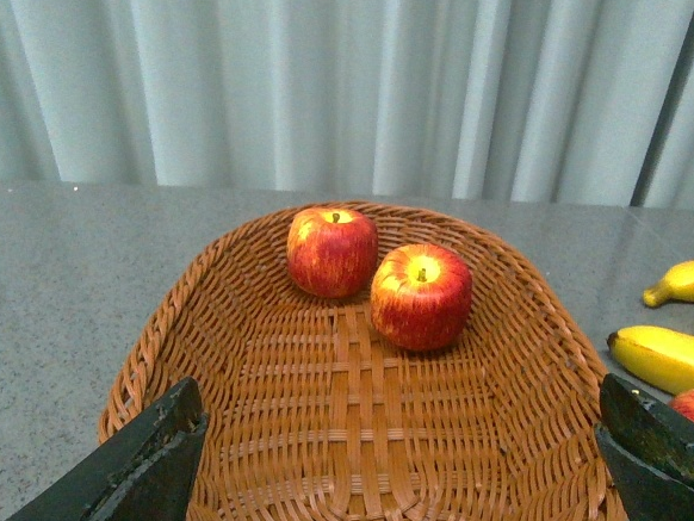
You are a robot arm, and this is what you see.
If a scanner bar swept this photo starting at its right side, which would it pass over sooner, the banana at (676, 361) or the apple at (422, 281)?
The banana
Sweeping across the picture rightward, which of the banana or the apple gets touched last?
The banana
